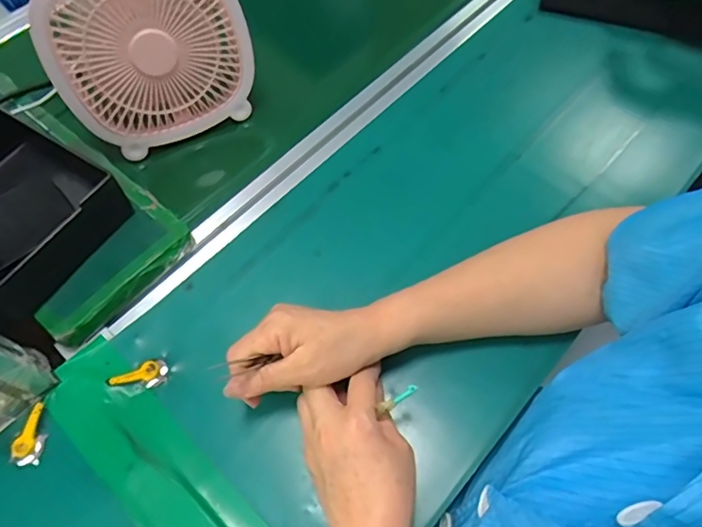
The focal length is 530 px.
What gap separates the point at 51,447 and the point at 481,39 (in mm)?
628

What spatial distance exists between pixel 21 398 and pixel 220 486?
0.577 feet

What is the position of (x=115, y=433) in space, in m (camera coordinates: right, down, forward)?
(-0.189, 0.136, 0.439)

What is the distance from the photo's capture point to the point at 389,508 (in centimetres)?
36.4

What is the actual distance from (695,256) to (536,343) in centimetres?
15.2

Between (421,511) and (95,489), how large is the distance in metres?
0.263

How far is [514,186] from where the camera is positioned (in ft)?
1.906

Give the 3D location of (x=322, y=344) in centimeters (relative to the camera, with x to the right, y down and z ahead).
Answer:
(-2.1, 6.0, 40.0)

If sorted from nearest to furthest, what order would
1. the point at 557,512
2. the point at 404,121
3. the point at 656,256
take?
the point at 557,512 < the point at 656,256 < the point at 404,121

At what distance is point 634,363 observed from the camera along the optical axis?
30.6 cm

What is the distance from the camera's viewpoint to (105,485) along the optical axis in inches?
16.53

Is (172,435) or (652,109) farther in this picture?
(652,109)

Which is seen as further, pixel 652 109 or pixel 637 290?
pixel 652 109

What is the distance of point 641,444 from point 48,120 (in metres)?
0.635

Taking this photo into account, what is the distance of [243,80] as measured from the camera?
0.581m

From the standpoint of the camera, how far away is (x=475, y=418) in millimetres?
470

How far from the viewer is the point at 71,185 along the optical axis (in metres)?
0.550

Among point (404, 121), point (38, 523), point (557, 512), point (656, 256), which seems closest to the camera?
point (557, 512)

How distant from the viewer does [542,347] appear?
45.5 centimetres

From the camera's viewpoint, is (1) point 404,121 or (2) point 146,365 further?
(1) point 404,121

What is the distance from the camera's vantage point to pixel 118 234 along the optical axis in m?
0.524

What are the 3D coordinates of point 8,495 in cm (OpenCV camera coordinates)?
(-26.3, 17.8, 42.3)

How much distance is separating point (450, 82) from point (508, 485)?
453 millimetres
